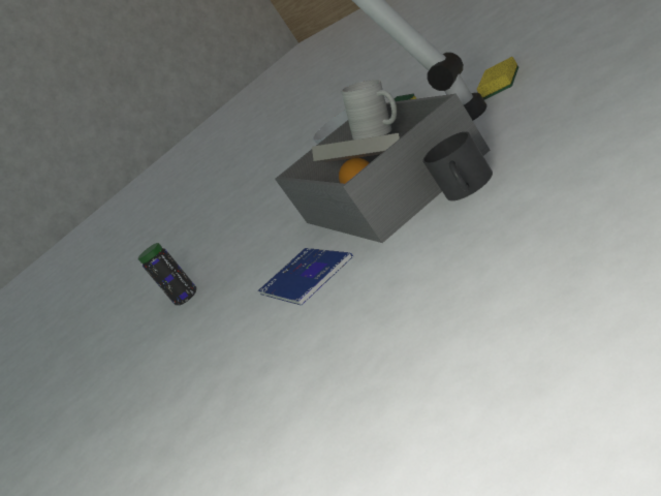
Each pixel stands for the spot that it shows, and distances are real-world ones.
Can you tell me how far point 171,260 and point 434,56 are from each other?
2.325 feet

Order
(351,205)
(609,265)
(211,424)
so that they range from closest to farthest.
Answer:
(609,265) → (211,424) → (351,205)

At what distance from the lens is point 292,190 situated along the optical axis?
60.15 inches

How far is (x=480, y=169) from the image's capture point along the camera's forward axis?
3.975ft

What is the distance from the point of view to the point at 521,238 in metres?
1.00

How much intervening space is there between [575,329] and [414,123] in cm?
78.9

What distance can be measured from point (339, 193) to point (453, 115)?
0.786ft

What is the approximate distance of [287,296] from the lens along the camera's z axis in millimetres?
1307

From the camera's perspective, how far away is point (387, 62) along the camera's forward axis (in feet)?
8.50

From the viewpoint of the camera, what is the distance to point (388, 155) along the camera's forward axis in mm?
1258

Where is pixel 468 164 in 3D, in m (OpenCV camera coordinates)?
(0.219, -0.132, 1.201)

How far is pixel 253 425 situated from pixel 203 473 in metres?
0.09

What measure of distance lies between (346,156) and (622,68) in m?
0.51

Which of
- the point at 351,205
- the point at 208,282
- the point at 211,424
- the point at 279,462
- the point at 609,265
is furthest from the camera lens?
the point at 208,282

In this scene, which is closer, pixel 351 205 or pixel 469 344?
pixel 469 344

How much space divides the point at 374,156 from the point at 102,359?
2.498ft

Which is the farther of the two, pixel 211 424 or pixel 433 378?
pixel 211 424

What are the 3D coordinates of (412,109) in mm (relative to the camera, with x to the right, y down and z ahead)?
(158, -267, 1447)

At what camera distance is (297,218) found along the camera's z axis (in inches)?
66.68

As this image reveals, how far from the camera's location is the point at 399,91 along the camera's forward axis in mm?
2128

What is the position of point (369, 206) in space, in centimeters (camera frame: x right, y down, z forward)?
(6.4, -7.0, 125.6)

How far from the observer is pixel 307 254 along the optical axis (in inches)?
56.03

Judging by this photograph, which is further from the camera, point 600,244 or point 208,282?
point 208,282
